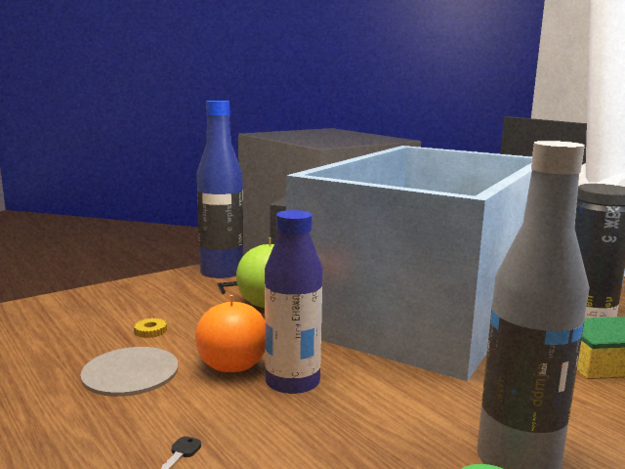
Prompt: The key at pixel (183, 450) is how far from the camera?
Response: 43.5cm

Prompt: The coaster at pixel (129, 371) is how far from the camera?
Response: 54.3cm

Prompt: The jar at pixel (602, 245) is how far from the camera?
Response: 64.5cm

